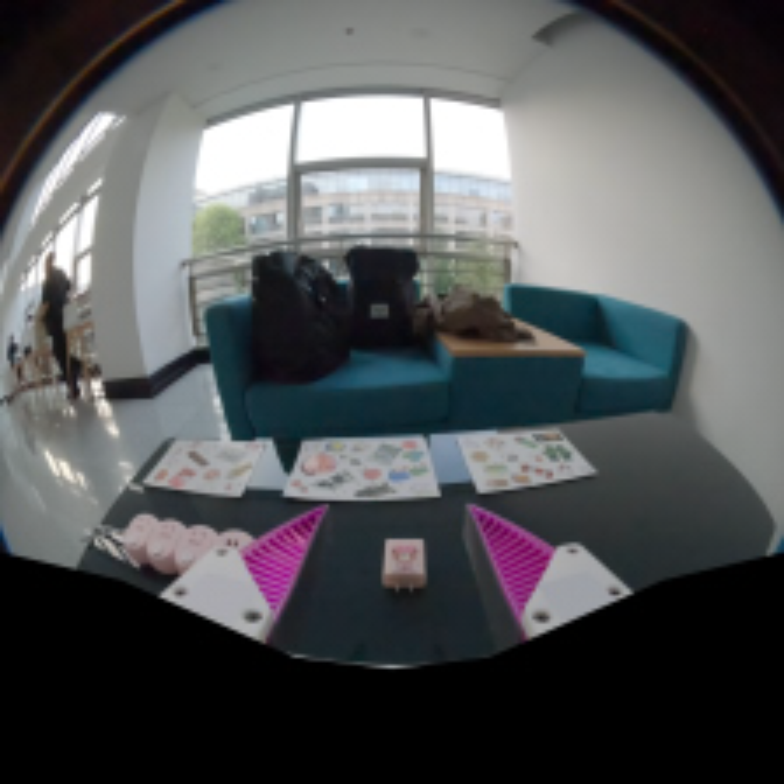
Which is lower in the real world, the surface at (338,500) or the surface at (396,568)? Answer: surface at (338,500)
